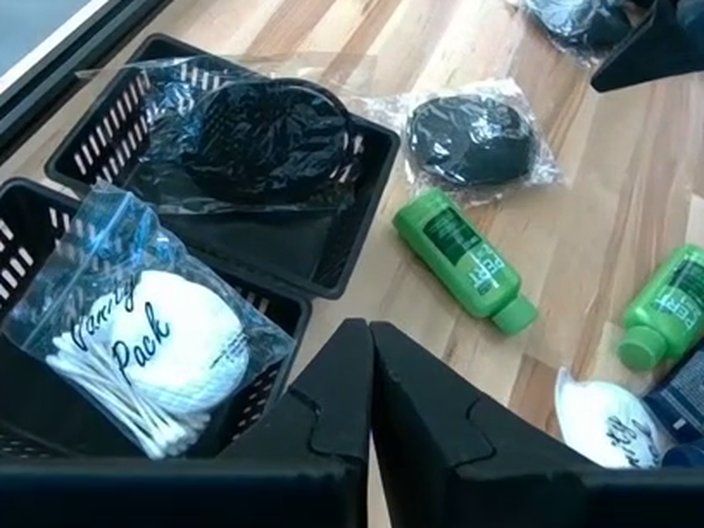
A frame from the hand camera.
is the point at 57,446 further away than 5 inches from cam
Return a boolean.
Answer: true
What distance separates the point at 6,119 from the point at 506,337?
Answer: roughly 13 inches
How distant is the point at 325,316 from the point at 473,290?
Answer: roughly 3 inches
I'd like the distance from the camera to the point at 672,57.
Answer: roughly 14 inches
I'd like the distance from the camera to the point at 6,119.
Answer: roughly 12 inches
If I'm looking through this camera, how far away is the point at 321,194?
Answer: roughly 13 inches
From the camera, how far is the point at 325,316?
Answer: roughly 12 inches
